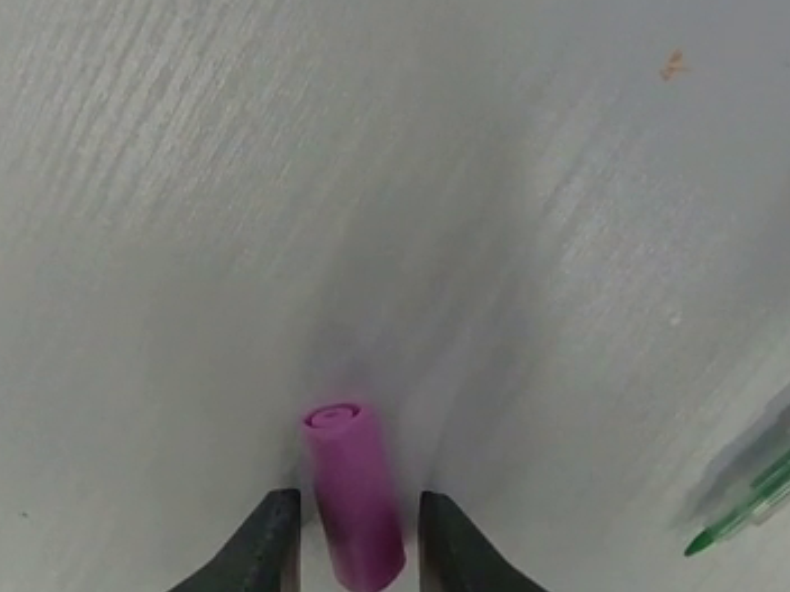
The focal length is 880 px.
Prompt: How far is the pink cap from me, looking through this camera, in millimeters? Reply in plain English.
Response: I'd estimate 143 millimetres.

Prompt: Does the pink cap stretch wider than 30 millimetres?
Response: nope

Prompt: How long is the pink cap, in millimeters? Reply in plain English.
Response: About 34 millimetres.

